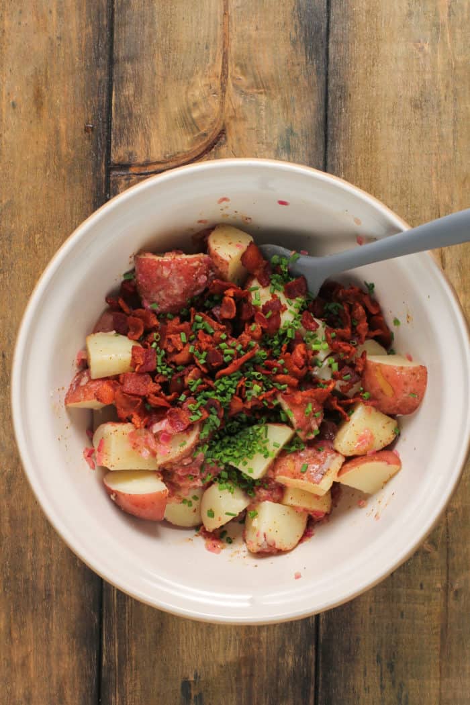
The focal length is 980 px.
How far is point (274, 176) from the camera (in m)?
0.566
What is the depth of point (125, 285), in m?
0.610
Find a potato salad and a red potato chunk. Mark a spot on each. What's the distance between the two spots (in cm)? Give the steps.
Potato salad: pixel (240, 394), depth ≈ 58.9 cm
Red potato chunk: pixel (171, 279), depth ≈ 58.8 cm
Offset in the image plane ≈ 8.0 cm
Depth offset = 58.9 − 58.8 = 0.1 cm
Total distance = √(offset in the image plane² + depth offset²) = √(8.0² + 0.1²) = 8.0 cm
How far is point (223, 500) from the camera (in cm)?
61.0
